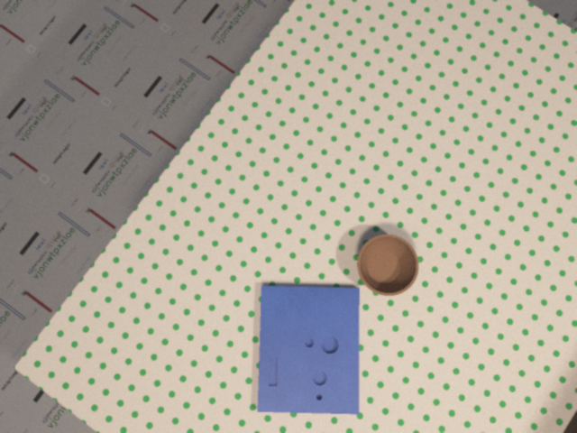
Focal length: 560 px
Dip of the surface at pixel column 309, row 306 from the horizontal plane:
0°
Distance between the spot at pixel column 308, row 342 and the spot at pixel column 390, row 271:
6.0 inches
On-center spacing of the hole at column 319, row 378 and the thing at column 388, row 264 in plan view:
7.1 inches
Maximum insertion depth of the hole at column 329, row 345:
0.3 inches
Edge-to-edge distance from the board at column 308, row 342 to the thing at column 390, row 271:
0.5 inches
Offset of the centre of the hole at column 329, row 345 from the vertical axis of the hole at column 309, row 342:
1.1 inches
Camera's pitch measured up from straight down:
9°
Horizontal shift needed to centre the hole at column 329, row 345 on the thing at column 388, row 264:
5.3 inches
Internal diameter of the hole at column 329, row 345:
0.9 inches
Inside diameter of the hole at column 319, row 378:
0.8 inches
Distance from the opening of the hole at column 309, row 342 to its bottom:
0.3 inches
